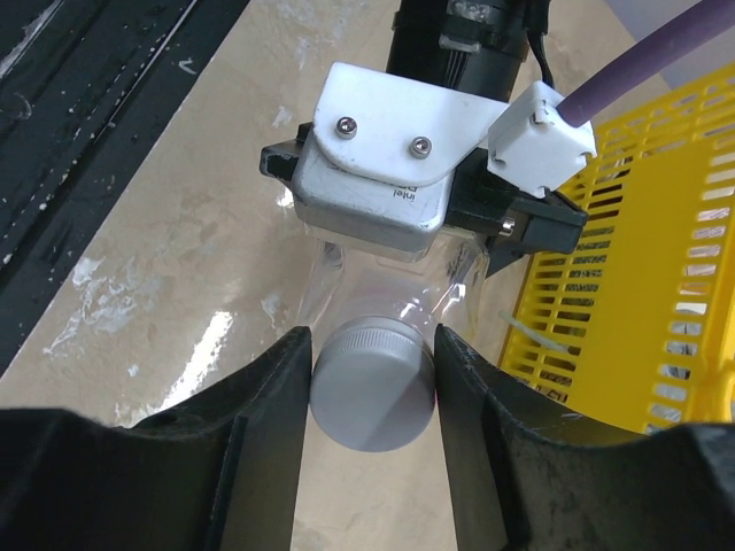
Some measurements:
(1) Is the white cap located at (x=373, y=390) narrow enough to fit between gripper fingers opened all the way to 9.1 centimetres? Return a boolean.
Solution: true
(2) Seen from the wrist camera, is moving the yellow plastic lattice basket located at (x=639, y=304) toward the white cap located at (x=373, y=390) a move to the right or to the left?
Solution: left
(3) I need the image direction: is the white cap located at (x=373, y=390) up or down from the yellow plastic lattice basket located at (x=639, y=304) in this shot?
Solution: down
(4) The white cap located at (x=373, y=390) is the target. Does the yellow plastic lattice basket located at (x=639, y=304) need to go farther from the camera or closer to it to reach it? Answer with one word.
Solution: closer
